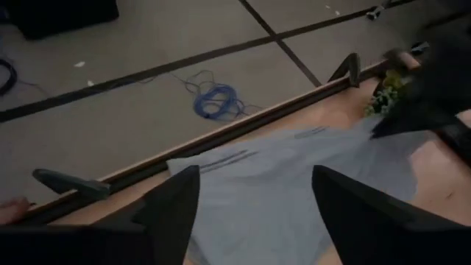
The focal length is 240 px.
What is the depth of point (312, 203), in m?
0.419
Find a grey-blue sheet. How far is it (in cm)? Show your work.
Position in the image: (271, 192)
Edges: (293, 130), (324, 249)
Apparent size = sqrt((324 - 293)^2 + (249 - 130)^2) = 123 px
True size: about 22.1 cm
Depth = focal length * true size / apparent size = 240 * 22.1 / 123 = 43.1 cm
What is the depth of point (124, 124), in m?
1.403
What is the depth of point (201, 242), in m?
0.352
